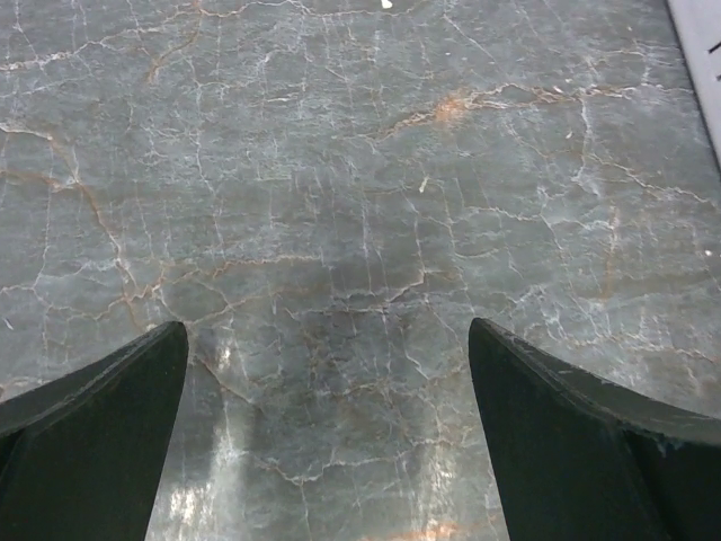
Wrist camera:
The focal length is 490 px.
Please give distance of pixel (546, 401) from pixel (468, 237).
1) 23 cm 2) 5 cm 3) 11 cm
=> 3) 11 cm
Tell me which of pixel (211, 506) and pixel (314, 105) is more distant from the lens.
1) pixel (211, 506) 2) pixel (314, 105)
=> 2) pixel (314, 105)
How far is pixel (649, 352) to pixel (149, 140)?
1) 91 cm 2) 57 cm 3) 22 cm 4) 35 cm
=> 3) 22 cm
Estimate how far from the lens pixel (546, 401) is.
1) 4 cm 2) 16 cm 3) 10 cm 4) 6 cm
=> 3) 10 cm
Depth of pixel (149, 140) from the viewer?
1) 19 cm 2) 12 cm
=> 1) 19 cm
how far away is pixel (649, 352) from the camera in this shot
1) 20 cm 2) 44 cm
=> 1) 20 cm
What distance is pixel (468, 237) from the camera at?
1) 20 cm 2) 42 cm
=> 1) 20 cm
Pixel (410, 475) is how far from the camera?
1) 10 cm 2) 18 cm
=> 2) 18 cm
